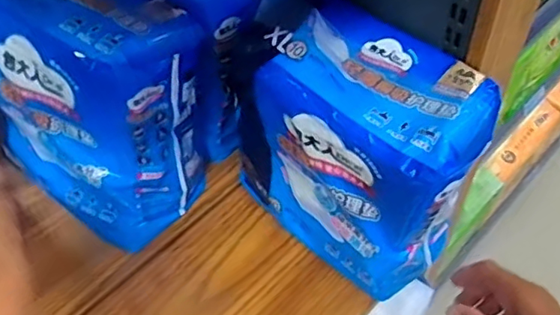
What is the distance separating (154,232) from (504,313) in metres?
0.353

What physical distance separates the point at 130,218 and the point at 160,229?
3.7 cm

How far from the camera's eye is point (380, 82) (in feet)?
1.411

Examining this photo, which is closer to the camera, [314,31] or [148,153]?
[314,31]

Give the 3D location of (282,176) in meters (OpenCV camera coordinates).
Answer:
(0.004, 0.018, 0.547)

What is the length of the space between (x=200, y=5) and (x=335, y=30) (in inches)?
4.84

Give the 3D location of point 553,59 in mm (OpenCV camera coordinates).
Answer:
(585, -208, 1118)

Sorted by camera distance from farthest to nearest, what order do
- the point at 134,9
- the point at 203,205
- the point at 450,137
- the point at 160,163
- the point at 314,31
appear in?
the point at 203,205, the point at 160,163, the point at 134,9, the point at 314,31, the point at 450,137

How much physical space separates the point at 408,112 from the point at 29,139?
39.7 cm

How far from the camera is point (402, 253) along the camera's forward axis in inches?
19.34

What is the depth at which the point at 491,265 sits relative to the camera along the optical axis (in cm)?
50.6

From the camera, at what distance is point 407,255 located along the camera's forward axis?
0.495m

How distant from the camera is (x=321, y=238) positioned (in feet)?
1.828

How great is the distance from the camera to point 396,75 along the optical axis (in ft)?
1.417

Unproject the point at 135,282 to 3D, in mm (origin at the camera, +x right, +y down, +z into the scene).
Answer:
(-142, 124, 593)

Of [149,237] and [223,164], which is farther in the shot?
[223,164]

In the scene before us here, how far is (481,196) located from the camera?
1170 millimetres

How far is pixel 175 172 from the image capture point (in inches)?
22.37

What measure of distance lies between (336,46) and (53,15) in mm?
237

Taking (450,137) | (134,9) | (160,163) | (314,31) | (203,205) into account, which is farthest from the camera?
(203,205)

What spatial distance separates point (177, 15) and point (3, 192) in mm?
216

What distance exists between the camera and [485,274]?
0.496 m
